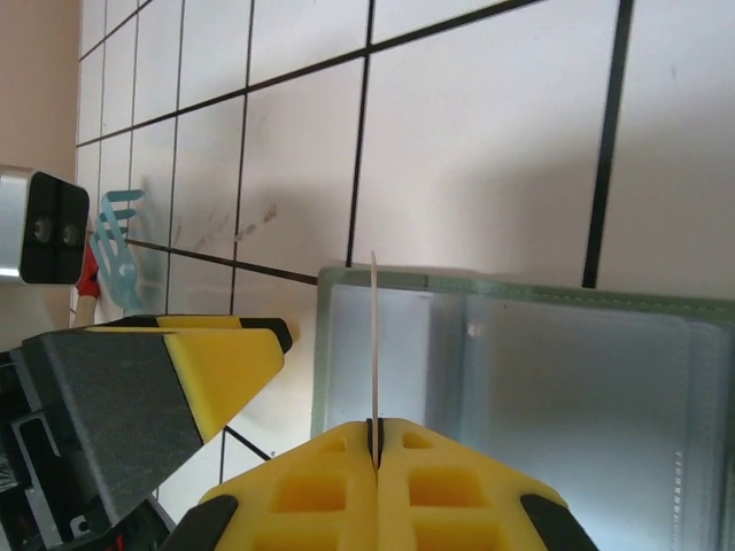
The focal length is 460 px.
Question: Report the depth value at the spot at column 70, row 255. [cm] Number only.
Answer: 19.0

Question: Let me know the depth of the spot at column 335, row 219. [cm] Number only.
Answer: 20.3

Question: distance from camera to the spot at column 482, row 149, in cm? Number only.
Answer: 15.0

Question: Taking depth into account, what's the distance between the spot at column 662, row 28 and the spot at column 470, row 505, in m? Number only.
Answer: 0.122

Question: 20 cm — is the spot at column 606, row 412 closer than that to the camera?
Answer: Yes.

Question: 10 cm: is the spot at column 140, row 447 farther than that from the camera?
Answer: Yes.

